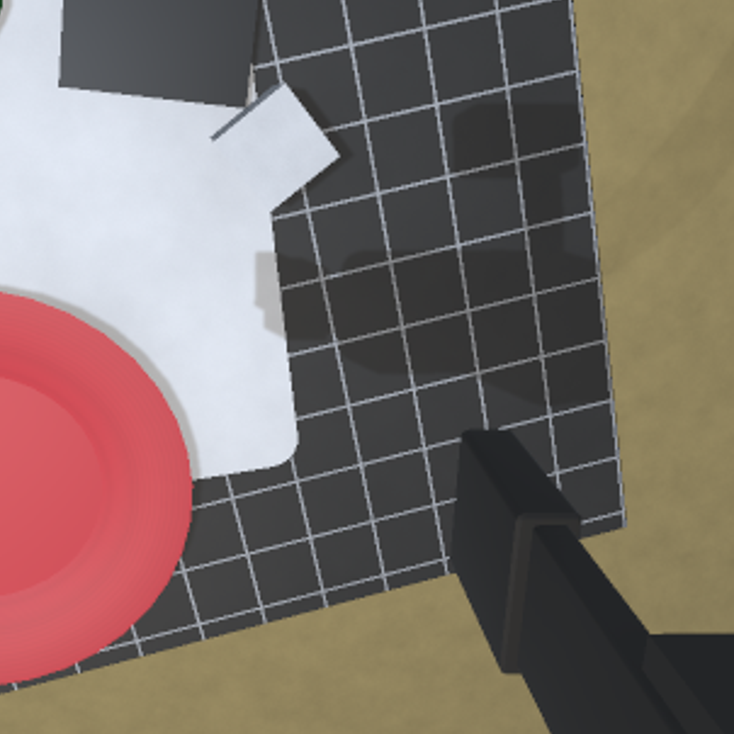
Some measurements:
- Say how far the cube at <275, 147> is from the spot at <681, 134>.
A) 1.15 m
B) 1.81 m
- A
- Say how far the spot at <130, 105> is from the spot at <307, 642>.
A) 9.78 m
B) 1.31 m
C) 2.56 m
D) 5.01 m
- B
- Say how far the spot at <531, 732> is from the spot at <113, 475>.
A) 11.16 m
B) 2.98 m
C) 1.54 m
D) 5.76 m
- C
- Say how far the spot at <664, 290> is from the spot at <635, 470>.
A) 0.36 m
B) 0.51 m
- A
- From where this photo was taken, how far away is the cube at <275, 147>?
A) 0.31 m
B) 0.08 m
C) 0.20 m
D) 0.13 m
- A
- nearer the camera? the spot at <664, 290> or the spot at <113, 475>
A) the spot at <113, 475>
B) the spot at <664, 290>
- A
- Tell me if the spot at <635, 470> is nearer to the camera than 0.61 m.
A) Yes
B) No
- B
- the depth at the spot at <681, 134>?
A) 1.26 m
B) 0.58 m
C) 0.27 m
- A
